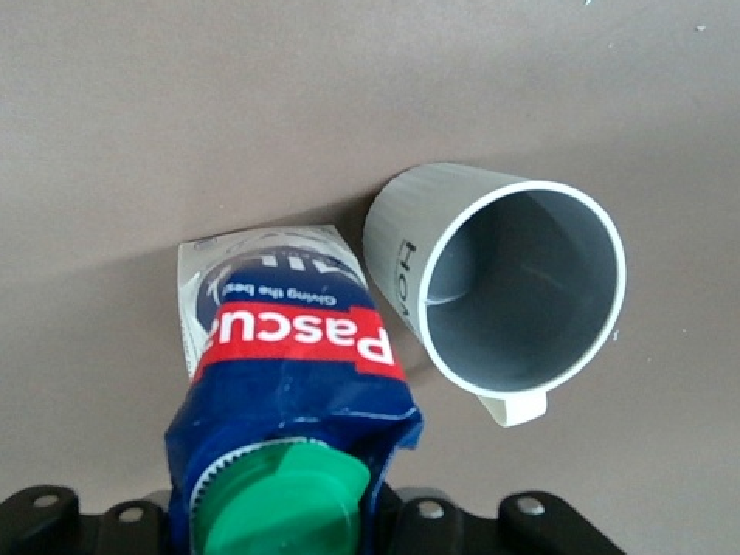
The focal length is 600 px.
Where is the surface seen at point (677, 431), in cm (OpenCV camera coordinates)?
(19.3, 9.7, 38.6)

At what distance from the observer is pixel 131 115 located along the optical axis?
25.8 cm

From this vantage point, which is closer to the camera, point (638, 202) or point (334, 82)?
point (334, 82)

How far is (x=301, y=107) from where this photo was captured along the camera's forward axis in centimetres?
27.4

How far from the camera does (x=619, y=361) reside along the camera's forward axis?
359mm

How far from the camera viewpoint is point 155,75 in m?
0.26

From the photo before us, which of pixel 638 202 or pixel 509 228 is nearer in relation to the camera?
pixel 509 228

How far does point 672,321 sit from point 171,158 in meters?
0.29

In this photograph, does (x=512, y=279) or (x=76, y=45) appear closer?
(x=76, y=45)

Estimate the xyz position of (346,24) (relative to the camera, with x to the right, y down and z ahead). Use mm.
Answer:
(-11, -115, 269)

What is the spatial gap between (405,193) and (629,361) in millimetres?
190

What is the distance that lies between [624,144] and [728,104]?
2.56 inches

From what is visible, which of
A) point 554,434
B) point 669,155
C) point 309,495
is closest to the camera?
point 309,495

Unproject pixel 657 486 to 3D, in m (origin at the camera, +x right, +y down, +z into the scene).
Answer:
(0.185, 0.134, 0.395)

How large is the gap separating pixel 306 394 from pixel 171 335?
191mm

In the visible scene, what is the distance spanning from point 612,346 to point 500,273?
0.10 meters

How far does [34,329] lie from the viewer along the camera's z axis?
0.27 m

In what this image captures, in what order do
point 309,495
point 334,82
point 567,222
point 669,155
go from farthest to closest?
point 669,155
point 334,82
point 567,222
point 309,495

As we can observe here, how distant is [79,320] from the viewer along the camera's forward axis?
27.7 cm

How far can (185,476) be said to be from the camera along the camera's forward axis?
0.11 m

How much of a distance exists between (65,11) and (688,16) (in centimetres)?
29.8

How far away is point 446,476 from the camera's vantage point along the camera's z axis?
353 millimetres

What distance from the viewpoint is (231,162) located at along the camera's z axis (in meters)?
0.27
